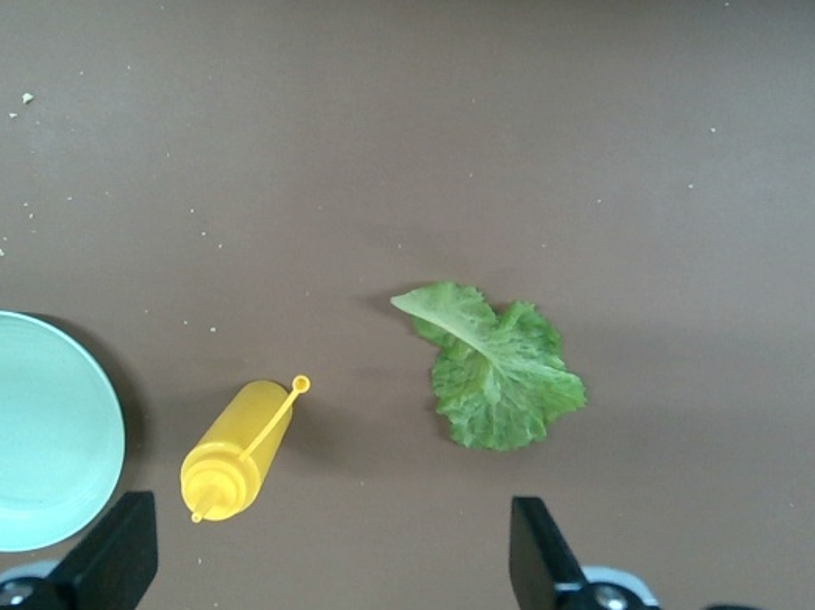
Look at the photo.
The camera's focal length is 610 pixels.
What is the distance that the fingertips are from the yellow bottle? 20.2 cm
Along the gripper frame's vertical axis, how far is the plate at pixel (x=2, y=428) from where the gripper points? down: 9.2 cm
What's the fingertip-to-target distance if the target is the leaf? 32.5 cm
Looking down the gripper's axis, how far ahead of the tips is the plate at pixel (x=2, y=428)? 32.3 cm
